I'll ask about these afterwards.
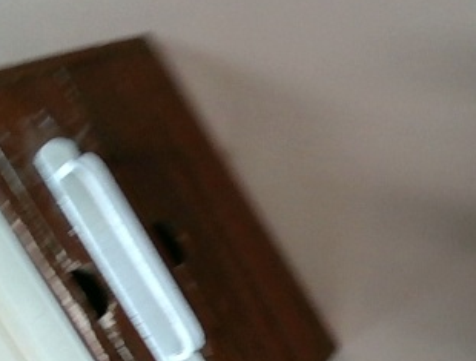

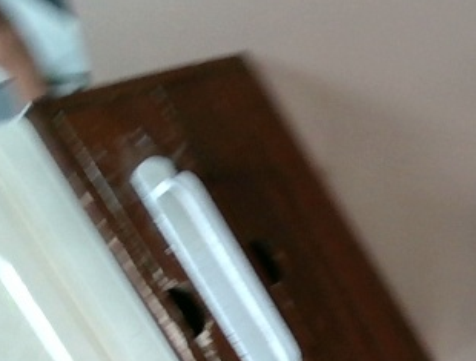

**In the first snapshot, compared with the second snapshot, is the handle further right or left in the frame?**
left

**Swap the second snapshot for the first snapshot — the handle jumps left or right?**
left

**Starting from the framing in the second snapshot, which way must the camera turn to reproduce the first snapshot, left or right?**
right

